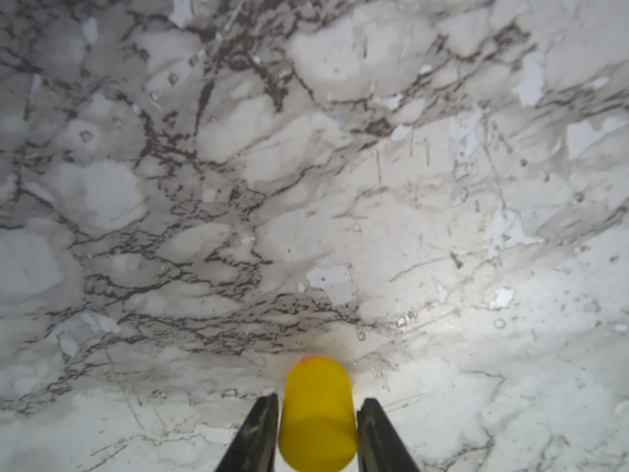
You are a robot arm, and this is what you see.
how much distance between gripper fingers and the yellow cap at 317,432 It measures 13 millimeters.
